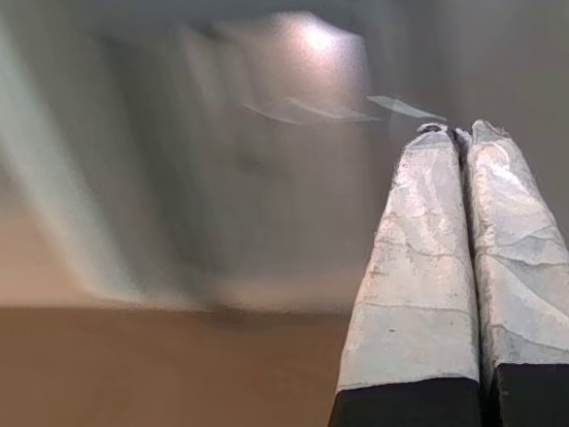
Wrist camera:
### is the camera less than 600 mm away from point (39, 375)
No.

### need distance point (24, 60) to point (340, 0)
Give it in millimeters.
545 mm.

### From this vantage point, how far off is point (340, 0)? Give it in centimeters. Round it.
75 cm.

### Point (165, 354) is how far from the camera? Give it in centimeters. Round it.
117 cm.

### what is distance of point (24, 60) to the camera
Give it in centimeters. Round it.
106 cm.

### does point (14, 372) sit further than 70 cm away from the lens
Yes.

